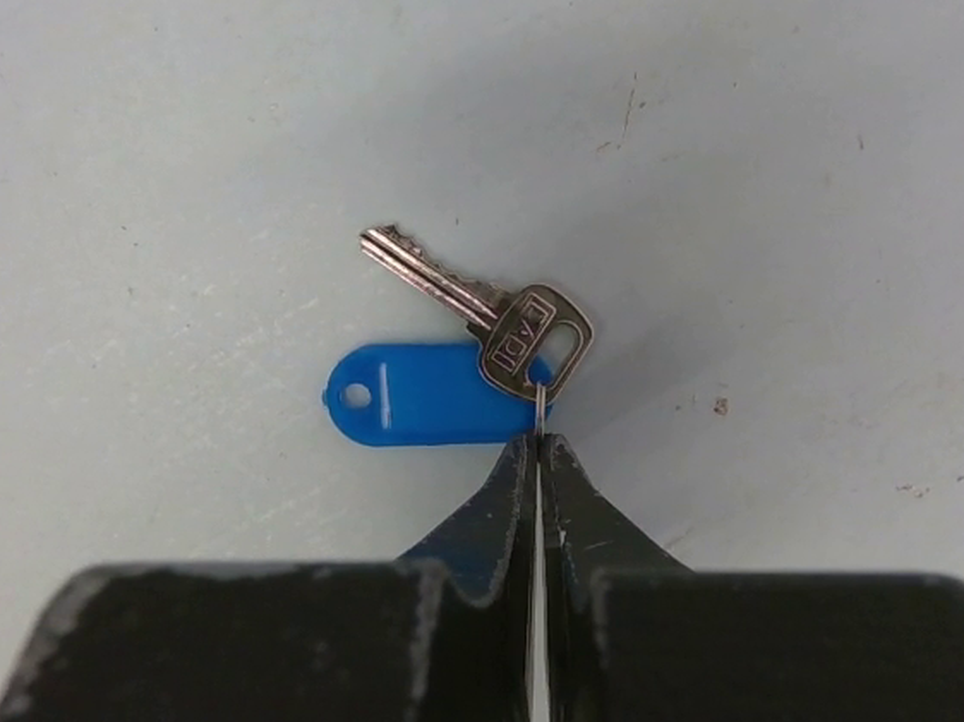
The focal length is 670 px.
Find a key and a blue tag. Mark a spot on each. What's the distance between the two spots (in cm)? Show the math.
Key: pixel (512, 324), depth ≈ 14.6 cm
Blue tag: pixel (393, 393), depth ≈ 14.4 cm
Offset in the image plane ≈ 2.9 cm
Depth offset = 14.6 − 14.4 = 0.2 cm
Distance = √(offset in the image plane² + depth offset²) = √(2.9² + 0.2²) = 2.9 cm
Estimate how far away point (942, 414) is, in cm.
17.2
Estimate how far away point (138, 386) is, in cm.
13.9
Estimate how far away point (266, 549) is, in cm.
15.0
